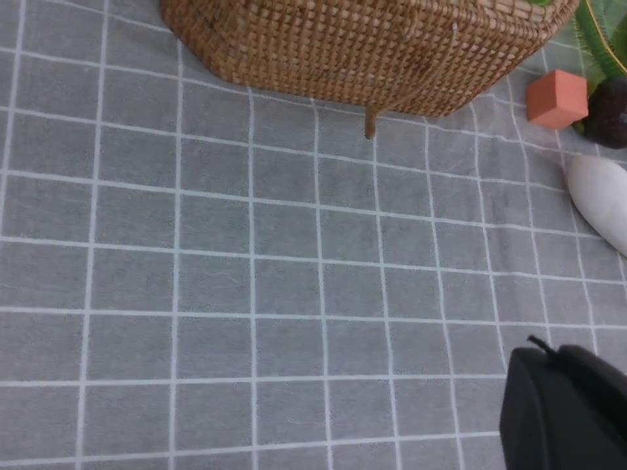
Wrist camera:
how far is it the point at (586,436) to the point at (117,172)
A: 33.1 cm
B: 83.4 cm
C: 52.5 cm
A: 33.1 cm
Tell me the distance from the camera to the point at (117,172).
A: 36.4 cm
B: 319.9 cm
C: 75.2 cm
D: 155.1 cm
A: 36.4 cm
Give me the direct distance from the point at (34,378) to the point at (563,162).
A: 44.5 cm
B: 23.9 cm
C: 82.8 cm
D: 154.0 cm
A: 44.5 cm
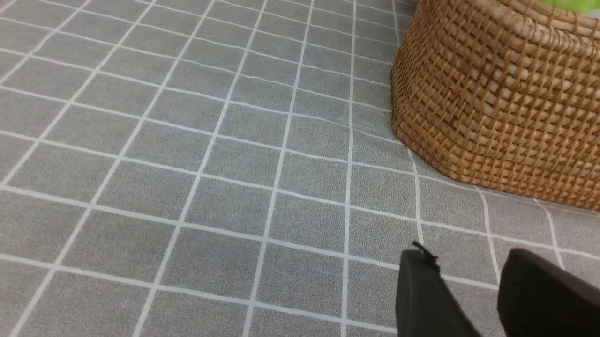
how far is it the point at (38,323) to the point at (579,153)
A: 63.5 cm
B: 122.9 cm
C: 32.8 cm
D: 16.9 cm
C: 32.8 cm
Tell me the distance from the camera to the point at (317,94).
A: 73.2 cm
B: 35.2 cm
B: 35.2 cm
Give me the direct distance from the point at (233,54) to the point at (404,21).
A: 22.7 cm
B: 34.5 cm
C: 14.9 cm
A: 22.7 cm
